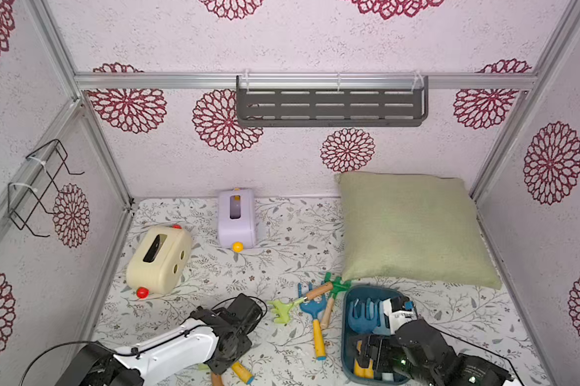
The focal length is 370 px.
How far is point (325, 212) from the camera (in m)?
1.212
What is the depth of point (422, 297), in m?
1.005
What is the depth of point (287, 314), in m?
0.974
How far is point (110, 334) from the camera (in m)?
0.937
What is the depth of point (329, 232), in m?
1.154
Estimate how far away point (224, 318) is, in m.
0.714
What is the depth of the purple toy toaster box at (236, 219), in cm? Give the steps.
Real size ≈ 11.0 cm
Edges: (217, 219), (254, 219)
Size in the image = 254 - 217 = 37 px
Distance from the camera = focal length · real size / size in the image = 370 · 11.0 / 37 = 110.0 cm
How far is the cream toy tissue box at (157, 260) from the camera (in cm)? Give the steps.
Real size ≈ 15.2 cm
Edges: (128, 256), (186, 265)
Size in the image = √((186 - 128)² + (265 - 256)²) = 59 px
Distance from the camera = focal length · real size / size in the image = 370 · 15.2 / 59 = 95.3 cm
